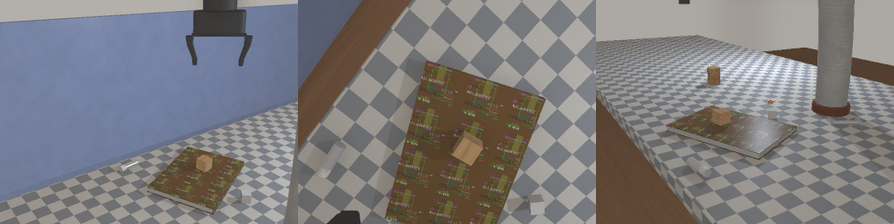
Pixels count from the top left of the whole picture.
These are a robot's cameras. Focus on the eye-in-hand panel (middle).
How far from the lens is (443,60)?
32.6 cm

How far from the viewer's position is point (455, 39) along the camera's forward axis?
319 millimetres

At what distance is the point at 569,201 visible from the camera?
0.357 m

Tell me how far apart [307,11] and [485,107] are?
2.501 ft

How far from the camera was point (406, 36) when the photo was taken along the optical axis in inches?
12.74

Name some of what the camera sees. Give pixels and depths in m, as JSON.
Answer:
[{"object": "cube", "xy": [467, 148], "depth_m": 0.309}, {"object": "battery", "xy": [331, 159], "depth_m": 0.353}, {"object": "block", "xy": [536, 204], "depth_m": 0.341}, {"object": "book", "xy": [447, 180], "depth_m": 0.349}]

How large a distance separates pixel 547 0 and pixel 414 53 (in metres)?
0.163

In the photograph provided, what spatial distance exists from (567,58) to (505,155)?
0.459 ft

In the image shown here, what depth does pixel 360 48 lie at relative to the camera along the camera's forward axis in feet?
3.781

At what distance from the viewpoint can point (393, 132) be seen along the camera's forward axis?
353 millimetres

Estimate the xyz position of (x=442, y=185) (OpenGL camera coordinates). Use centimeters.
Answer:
(-0.6, -9.6, -35.2)

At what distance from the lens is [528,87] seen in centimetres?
32.5

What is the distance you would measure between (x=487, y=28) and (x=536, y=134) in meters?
0.144

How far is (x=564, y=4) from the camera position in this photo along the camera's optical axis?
0.299 metres

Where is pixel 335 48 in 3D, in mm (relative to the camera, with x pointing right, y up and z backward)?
(-447, 255, -1161)
